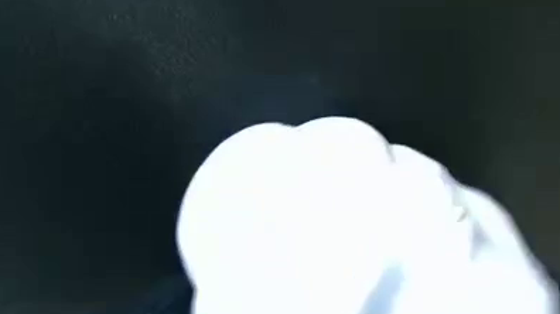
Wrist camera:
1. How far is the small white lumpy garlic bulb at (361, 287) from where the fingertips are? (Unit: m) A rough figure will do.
0.03
